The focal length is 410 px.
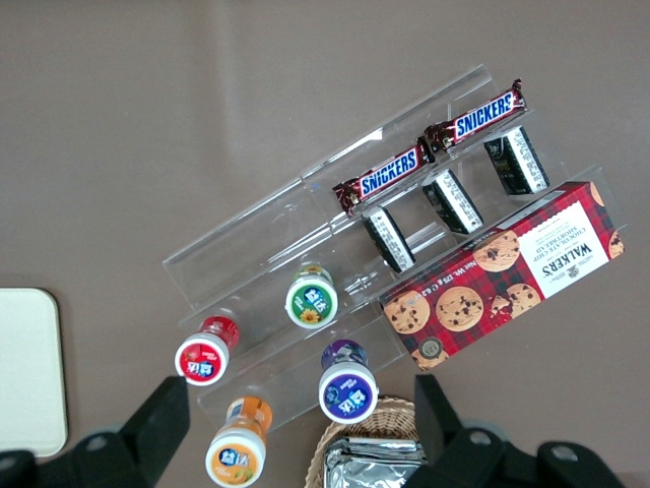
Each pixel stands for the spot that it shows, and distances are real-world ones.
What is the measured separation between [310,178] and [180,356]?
284mm

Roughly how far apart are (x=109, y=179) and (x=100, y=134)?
6.1cm

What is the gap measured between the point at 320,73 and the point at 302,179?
0.15 m

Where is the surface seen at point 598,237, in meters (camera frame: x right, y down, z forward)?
(0.269, -0.004, 0.409)

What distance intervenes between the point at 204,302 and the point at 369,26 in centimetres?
44.7

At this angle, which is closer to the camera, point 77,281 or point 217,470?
point 217,470

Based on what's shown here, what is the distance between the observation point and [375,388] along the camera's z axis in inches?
14.95

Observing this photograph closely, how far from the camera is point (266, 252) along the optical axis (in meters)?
0.58

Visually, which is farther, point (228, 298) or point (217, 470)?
point (228, 298)

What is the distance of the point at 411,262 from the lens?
0.43 metres

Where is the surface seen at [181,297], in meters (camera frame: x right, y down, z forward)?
(-0.218, 0.082, 0.588)

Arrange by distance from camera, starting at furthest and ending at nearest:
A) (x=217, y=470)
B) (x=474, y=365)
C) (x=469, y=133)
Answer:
1. (x=474, y=365)
2. (x=469, y=133)
3. (x=217, y=470)

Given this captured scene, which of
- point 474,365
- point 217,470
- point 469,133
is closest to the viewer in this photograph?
point 217,470

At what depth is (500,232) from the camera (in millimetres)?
419

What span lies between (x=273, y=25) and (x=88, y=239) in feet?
1.29

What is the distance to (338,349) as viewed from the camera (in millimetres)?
426

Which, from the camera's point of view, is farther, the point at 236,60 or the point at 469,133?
the point at 236,60

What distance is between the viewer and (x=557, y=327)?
0.60 m

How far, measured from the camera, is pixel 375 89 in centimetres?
55.7

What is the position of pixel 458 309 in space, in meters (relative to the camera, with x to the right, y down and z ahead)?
(0.133, 0.072, 0.423)

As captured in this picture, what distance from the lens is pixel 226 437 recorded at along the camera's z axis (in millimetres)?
400

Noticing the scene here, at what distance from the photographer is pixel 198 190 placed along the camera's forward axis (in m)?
0.57

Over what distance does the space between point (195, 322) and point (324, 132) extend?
1.011 ft
